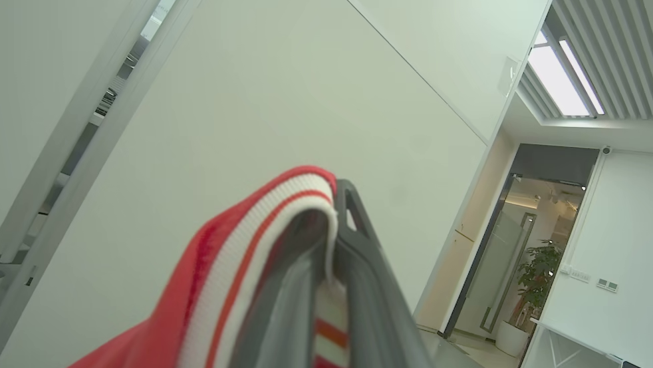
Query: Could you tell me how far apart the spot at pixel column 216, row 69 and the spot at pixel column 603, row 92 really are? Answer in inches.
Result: Around 109 inches
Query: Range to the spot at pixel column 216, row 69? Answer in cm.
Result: Around 60 centimeters
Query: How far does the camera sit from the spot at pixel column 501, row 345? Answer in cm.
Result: Around 427 centimeters
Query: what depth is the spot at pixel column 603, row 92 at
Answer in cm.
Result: Around 226 centimeters
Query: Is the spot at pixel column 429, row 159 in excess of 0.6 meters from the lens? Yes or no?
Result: Yes
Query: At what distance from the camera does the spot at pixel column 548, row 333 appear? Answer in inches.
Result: Around 116 inches
